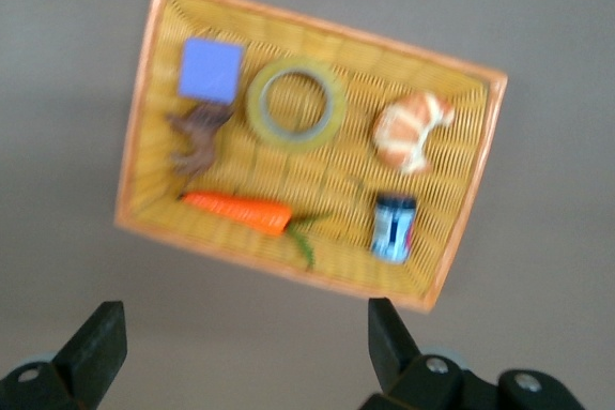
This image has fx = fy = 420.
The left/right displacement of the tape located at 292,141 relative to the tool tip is 35 millimetres to the right.
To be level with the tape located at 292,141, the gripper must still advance 353 millimetres.
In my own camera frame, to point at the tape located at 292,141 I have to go up.
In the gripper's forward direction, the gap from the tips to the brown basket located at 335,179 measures 370 millimetres.
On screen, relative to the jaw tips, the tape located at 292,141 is higher.
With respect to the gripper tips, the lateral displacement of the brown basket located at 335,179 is 91 millimetres to the right.
